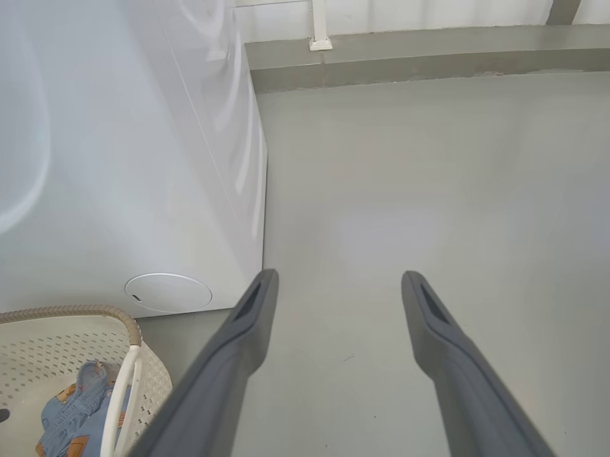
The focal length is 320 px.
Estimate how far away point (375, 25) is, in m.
1.007
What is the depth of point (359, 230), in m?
0.566
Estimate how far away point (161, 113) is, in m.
0.228
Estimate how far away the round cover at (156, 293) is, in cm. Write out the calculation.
Real span: about 10.5 cm
Edge pixels: (126, 293), (211, 293)
Apparent span = 211 - 126 = 85 px
Depth = focal length * real span / apparent span = 320 * 10.5 / 85 = 39.5 cm
